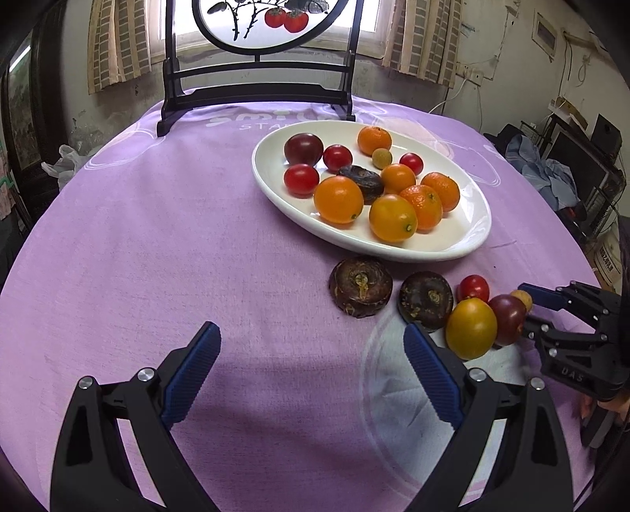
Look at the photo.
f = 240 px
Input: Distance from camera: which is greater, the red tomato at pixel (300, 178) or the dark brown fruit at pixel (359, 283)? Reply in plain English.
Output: Of the red tomato at pixel (300, 178) and the dark brown fruit at pixel (359, 283), the camera is farther from the red tomato.
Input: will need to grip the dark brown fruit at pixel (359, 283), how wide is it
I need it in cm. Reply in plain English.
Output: The width across the dark brown fruit at pixel (359, 283) works out to 4.1 cm.
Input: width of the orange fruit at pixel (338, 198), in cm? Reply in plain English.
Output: The physical width of the orange fruit at pixel (338, 198) comes out to 3.7 cm.
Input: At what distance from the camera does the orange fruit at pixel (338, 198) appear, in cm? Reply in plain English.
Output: From where the picture was taken, the orange fruit at pixel (338, 198) is about 17.2 cm away.
